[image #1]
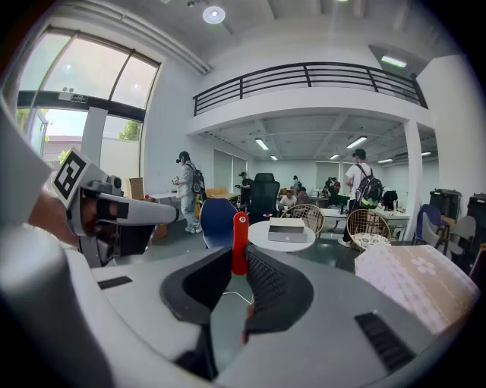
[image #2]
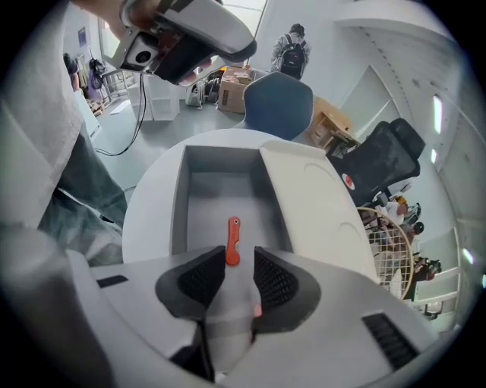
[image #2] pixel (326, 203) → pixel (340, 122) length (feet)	12.2
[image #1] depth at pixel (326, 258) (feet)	4.1
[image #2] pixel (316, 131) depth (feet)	8.1
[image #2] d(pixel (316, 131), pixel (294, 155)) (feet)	10.9
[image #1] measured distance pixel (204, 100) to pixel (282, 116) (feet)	7.4
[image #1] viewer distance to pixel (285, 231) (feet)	2.4
